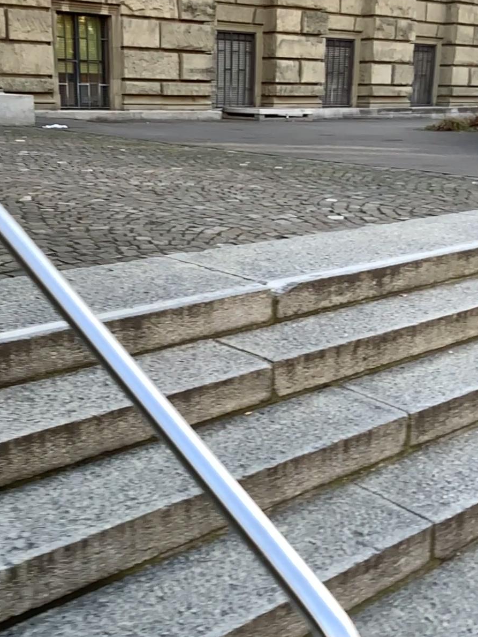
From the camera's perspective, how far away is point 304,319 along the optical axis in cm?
326

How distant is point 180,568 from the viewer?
2136 millimetres

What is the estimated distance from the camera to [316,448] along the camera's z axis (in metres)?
2.56

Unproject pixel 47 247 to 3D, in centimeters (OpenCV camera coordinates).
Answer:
(-81, -30, 360)

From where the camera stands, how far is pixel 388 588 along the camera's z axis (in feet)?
7.61

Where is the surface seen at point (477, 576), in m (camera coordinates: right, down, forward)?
(0.68, 0.74, 2.41)

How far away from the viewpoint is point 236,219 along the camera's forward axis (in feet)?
14.7

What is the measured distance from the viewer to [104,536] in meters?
2.04

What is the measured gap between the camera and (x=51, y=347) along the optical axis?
2588 mm

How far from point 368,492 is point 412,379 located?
0.67m

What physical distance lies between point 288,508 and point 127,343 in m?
0.79

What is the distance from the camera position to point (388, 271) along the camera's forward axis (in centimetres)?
380

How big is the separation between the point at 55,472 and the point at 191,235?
78.3 inches

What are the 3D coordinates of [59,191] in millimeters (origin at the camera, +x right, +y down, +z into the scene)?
(-1044, -740, 4940)

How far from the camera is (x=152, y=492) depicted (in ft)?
7.28
